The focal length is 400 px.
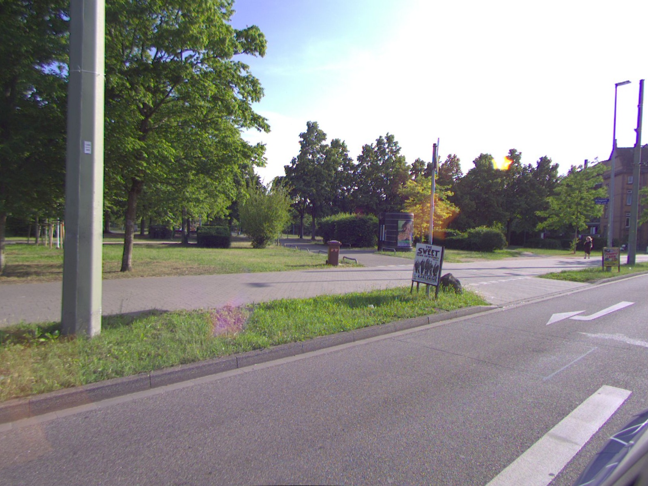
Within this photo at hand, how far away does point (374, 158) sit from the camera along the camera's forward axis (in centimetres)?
5134

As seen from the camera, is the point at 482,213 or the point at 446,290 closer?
the point at 446,290

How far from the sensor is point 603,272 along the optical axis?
17.5 m

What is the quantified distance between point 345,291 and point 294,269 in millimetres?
4874

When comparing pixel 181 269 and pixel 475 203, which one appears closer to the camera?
pixel 181 269

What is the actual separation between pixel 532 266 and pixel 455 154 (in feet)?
126

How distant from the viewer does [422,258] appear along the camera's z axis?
9291mm

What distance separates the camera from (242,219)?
28.4m

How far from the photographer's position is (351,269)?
13.6m

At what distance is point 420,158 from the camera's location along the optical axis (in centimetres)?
5332

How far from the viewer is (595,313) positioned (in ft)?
28.2

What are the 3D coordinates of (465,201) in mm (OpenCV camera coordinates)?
(17817, -5037, 51772)

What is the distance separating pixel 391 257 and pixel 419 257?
11242 mm

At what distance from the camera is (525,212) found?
185 ft

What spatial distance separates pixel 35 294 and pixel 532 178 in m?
59.4

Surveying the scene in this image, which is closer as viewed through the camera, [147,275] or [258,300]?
[258,300]

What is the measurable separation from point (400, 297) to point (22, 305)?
678cm

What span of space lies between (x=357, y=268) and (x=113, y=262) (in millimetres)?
8575

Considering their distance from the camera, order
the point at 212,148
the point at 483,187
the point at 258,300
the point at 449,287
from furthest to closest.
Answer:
the point at 483,187
the point at 212,148
the point at 449,287
the point at 258,300

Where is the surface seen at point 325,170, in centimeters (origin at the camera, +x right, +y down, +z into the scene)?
(8, -792, 4553)

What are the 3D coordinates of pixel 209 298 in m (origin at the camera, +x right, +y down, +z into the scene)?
(-2.16, 1.01, 7.46)

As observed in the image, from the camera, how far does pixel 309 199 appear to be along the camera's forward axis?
155ft

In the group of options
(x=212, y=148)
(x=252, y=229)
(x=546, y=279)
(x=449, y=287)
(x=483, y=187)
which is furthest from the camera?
(x=483, y=187)
